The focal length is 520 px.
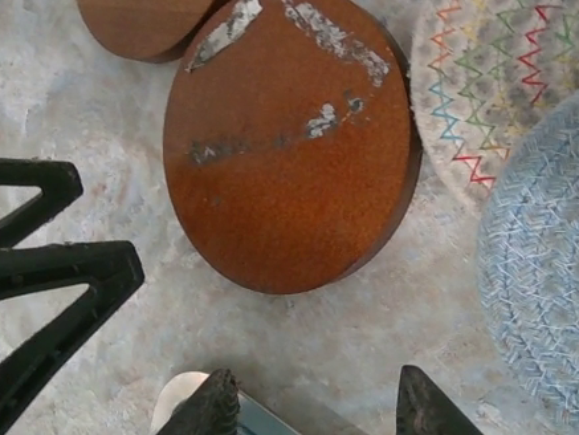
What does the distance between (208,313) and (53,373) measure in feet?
0.284

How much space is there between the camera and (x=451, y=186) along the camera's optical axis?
0.150 m

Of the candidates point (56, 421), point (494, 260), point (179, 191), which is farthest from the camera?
point (56, 421)

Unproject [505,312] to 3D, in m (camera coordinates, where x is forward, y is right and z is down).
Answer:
(0.138, 0.058, 0.026)

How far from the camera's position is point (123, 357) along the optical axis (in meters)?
0.260

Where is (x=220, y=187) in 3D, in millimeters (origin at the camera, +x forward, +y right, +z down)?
(198, -26, -11)

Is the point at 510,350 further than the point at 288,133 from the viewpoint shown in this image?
No

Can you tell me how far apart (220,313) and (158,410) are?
5.4 centimetres

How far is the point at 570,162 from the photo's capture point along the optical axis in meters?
0.125

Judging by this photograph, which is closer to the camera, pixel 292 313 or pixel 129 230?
pixel 292 313

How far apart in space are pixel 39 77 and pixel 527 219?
0.880ft

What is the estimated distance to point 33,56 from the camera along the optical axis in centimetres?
29.3

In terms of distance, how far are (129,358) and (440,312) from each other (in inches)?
6.41

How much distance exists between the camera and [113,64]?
0.251 meters

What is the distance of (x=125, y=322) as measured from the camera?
10.14 inches

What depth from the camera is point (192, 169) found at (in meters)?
0.207

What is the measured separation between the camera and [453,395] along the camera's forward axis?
162 millimetres

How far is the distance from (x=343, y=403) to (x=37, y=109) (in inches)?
9.12

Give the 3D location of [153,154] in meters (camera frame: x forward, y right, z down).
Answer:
(0.238, -0.062, -0.029)

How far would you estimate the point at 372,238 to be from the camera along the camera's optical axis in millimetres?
162

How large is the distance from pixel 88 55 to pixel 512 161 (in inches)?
8.56

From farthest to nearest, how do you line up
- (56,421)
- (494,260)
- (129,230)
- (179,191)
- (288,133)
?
(56,421)
(129,230)
(179,191)
(288,133)
(494,260)

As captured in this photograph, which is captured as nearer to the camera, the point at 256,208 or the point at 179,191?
the point at 256,208
